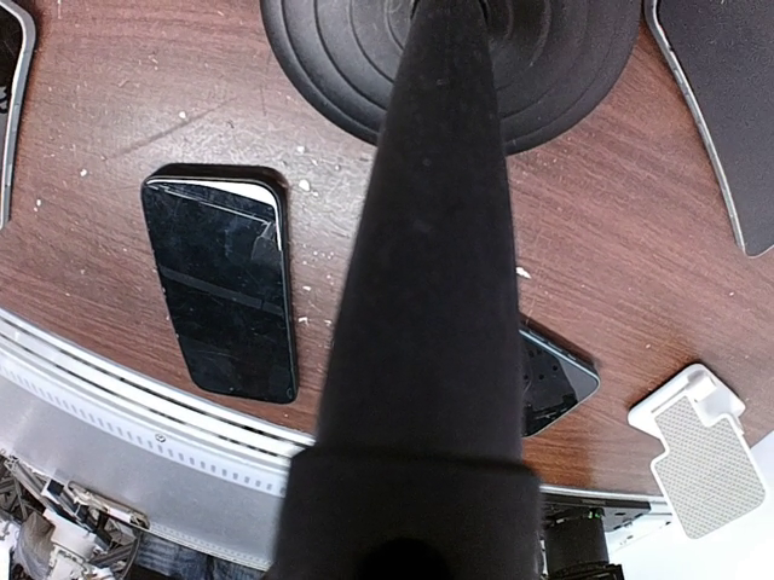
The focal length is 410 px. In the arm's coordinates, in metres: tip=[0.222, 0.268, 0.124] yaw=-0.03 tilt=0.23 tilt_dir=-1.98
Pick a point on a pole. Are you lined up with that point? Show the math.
Pole: at (423, 302)
Going straight down, the gripper lands at: (418, 261)
Error right in the image ≈ 0.005 m
Error up in the image ≈ 0.074 m, after correcting for the viewing angle (in raw pixels, the point is below the landing spot)
Image right, in the arm's axes = (cos(yaw), sin(yaw)) = (cos(-0.03), sin(-0.03)) = (1.000, -0.030)
Image up, in the arm's axes = (-sin(yaw), cos(yaw)) = (0.030, 1.000)
Move = error right × image right + error up × image up = 0.005 × (1.000, -0.030) + 0.074 × (0.030, 1.000) = (0.007, 0.074) m
Target = tip + move = (0.222, 0.268) + (0.007, 0.074) = (0.229, 0.342) m
Distance to move = √(0.007² + 0.074²) = 0.074 m
Lined up (within 0.02 m)? 0.074 ≥ 0.02, so no
